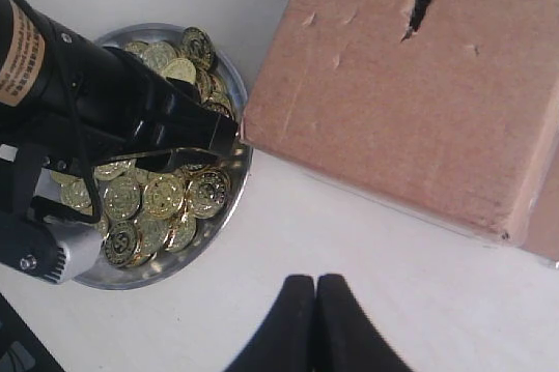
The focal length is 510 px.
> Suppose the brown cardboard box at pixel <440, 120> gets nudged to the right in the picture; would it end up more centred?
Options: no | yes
no
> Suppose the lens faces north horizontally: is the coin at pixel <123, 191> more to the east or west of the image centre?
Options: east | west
west
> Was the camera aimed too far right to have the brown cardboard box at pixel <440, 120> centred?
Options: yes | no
no
